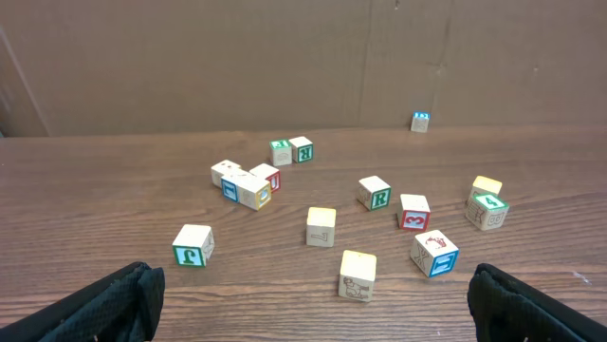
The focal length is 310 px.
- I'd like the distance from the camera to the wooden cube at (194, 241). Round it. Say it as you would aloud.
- Thirty centimetres
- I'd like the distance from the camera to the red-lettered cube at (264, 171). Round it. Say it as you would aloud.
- Forty-two centimetres
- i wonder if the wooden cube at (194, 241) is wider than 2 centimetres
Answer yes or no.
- Yes
